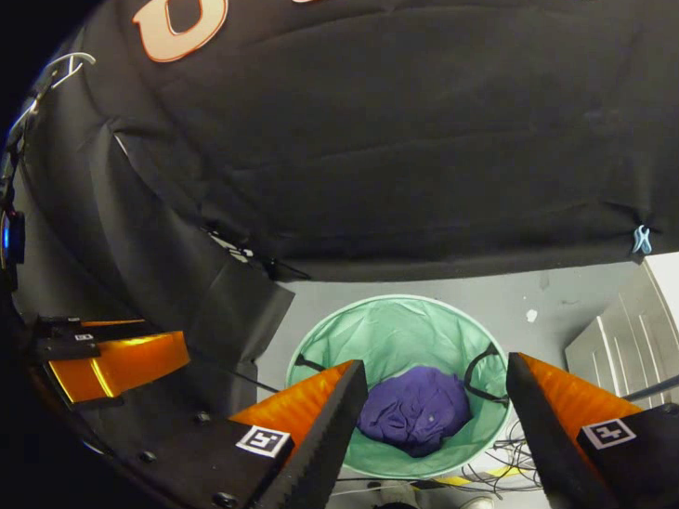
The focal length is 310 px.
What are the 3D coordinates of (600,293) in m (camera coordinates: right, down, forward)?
(1.109, 0.223, 0.914)

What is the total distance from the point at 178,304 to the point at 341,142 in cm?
83.0

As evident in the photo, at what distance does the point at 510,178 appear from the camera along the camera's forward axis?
72.6 centimetres

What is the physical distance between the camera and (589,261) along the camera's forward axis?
97.5cm

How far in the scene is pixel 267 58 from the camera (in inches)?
20.26

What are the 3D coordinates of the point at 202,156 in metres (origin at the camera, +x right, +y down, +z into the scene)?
(-0.432, -0.310, 0.781)

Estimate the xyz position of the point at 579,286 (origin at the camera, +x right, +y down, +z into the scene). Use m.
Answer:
(1.029, 0.181, 0.984)

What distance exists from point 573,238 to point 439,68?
90.0 cm

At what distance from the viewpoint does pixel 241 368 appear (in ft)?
3.584

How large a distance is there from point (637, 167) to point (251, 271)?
1472 mm

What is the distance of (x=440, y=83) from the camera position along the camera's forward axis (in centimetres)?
53.1

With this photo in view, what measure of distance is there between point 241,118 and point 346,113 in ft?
0.896

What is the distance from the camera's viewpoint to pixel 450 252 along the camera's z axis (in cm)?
108.4

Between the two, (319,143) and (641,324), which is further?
(319,143)

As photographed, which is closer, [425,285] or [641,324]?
[641,324]

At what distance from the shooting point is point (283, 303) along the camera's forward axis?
132.1 centimetres

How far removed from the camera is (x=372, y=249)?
110.0 cm

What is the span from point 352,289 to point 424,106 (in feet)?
3.050

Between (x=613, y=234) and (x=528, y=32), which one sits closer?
(x=528, y=32)

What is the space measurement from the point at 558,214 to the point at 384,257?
0.684m

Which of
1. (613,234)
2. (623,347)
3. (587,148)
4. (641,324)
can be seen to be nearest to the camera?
(641,324)

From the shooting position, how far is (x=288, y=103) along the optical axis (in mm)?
622

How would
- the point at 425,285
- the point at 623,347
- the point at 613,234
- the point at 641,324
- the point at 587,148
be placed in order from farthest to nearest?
the point at 425,285, the point at 613,234, the point at 587,148, the point at 623,347, the point at 641,324
